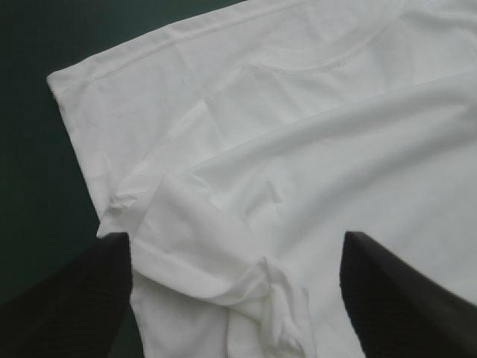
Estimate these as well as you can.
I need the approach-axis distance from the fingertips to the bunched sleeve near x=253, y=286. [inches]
The axial distance from the jaws to the bunched sleeve near x=253, y=286 is 5.5 in.
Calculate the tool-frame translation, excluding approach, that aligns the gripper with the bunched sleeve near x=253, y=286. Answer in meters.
The in-plane displacement from the gripper axis to the bunched sleeve near x=253, y=286 amounts to 0.014 m right and 0.128 m down.
